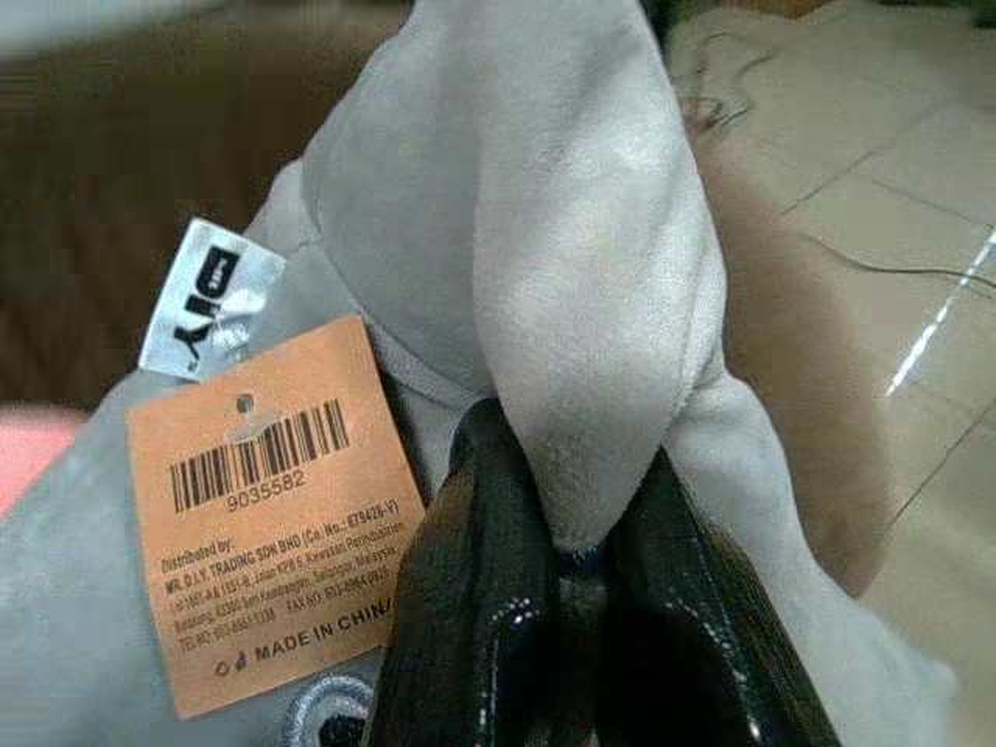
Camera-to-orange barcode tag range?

approximately 107 mm

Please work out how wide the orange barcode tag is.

approximately 48 mm

